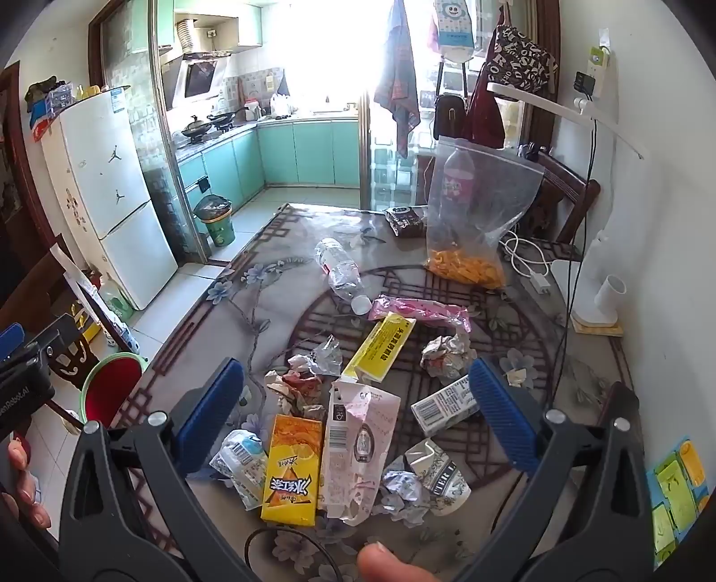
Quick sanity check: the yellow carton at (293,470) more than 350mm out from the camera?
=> No.
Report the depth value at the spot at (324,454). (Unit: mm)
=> Roughly 254mm.
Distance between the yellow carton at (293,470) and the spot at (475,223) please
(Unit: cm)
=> Roughly 49.0cm.
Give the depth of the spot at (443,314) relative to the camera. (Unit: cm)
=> Roughly 43.3cm.
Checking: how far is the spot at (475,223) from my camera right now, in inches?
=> Roughly 18.8in.
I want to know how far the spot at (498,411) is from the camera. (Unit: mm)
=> Roughly 80mm.
